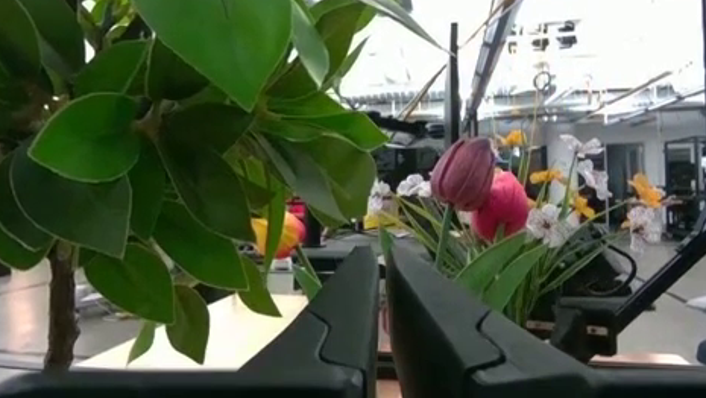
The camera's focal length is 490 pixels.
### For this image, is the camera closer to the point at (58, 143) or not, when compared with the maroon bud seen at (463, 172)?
yes

